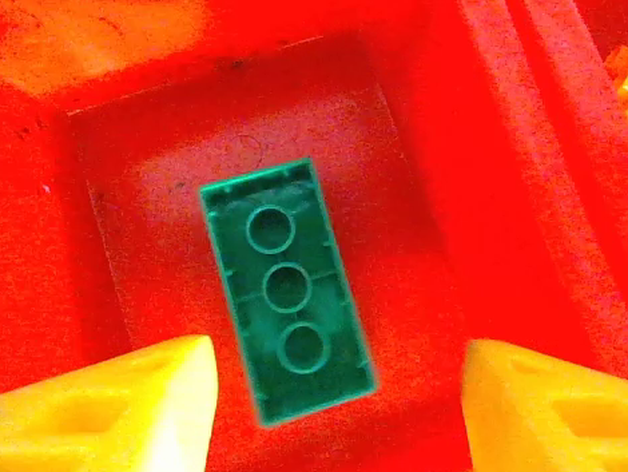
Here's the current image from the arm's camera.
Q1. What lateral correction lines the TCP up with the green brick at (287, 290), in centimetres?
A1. Roughly 1.4 cm left.

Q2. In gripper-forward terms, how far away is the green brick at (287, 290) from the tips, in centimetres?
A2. Still 4.4 cm.

